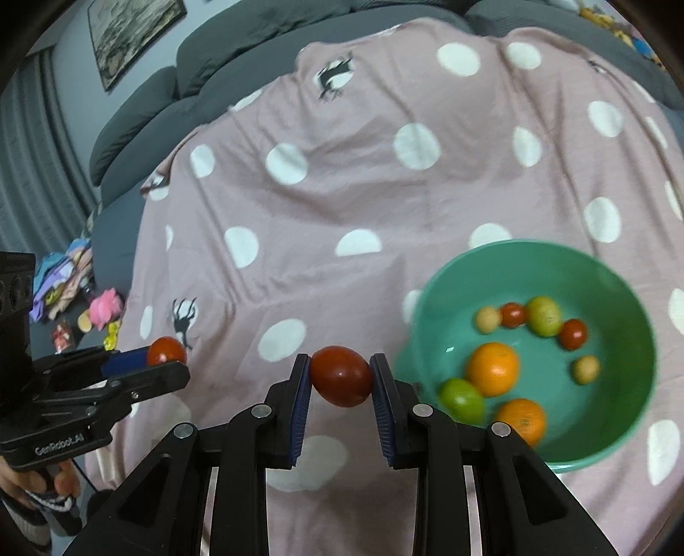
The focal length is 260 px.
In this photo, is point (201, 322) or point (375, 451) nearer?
point (375, 451)

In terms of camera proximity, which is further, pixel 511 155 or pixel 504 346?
pixel 511 155

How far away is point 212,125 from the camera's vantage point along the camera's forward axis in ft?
1.314

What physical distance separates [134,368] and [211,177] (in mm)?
397

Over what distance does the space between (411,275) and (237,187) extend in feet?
1.095

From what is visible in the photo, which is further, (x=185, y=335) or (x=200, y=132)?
(x=200, y=132)

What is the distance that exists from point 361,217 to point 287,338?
8.47 inches

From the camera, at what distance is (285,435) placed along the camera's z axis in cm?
7.1

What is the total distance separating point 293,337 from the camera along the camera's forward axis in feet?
1.087

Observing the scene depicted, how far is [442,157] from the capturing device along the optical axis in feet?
1.100

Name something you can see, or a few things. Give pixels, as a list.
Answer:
- grey sofa [141,111]
- green bowl [616,274]

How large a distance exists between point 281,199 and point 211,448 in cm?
40.6

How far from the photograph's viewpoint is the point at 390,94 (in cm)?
30.0

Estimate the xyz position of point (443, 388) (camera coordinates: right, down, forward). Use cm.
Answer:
(7.7, 7.2, 17.8)

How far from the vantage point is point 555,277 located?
0.198 m

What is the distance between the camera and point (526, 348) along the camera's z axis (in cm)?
20.6

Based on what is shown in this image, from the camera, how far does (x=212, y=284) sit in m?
0.399

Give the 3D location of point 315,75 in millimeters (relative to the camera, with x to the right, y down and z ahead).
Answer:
(-42, -358, 324)
